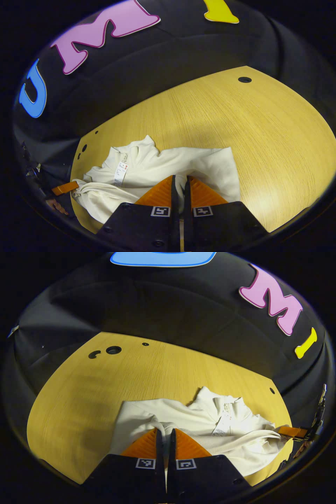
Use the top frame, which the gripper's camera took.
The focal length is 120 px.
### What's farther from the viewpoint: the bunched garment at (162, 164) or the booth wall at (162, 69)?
The booth wall.

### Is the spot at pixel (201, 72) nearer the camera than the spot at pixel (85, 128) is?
Yep.

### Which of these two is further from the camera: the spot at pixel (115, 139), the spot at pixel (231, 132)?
The spot at pixel (115, 139).

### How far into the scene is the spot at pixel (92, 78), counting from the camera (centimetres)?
32.8 cm.

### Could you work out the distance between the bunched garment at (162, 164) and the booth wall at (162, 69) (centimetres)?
38.2 cm.

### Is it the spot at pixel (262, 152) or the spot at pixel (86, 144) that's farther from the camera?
The spot at pixel (86, 144).

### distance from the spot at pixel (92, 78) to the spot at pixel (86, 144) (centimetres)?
41.5 cm.

